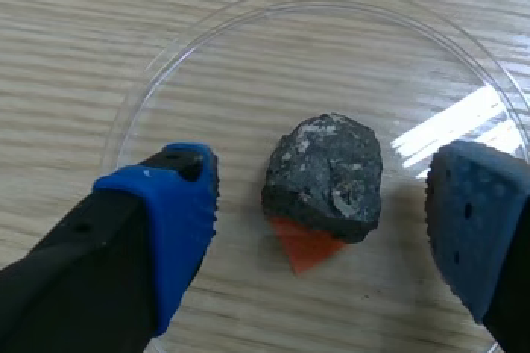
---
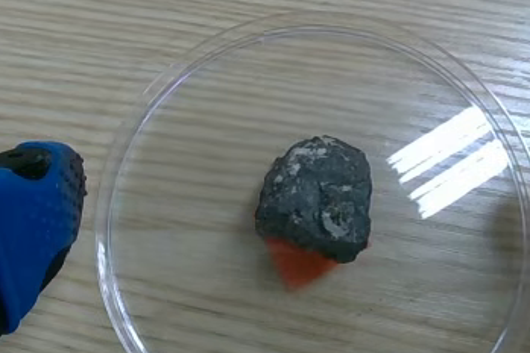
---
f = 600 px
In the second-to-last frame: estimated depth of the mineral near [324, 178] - 4 inches.
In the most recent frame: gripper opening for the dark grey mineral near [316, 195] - 1 inch.
